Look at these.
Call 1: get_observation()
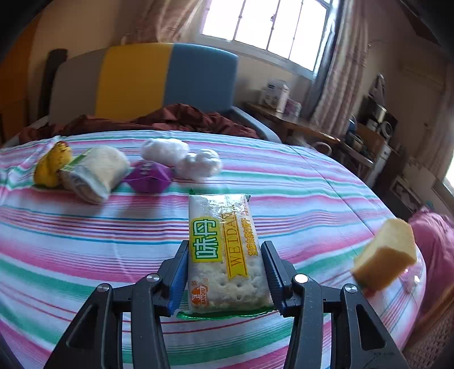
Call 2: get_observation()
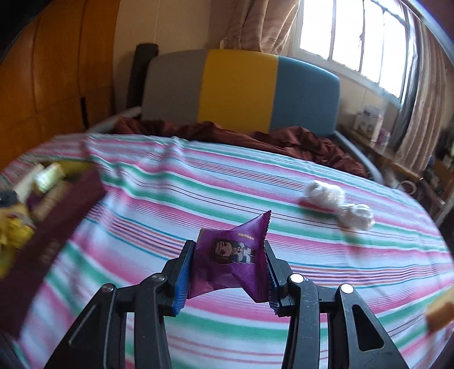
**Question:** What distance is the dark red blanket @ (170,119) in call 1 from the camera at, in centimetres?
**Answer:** 48.1 centimeters

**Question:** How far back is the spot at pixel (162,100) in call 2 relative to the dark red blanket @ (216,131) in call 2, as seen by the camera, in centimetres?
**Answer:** 41.7 centimeters

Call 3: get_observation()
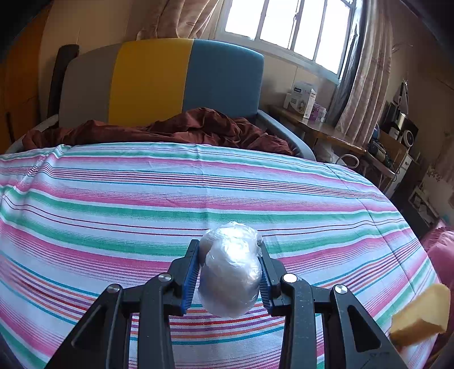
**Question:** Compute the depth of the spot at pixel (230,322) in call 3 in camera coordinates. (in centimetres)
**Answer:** 10.7 centimeters

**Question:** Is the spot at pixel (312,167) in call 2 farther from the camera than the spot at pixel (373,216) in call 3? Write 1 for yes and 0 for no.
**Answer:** 1

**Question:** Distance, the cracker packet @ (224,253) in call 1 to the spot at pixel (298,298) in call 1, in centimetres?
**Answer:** 5.2 centimeters

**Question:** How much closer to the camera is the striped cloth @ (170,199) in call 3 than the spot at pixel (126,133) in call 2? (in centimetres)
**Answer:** 26.8 centimeters

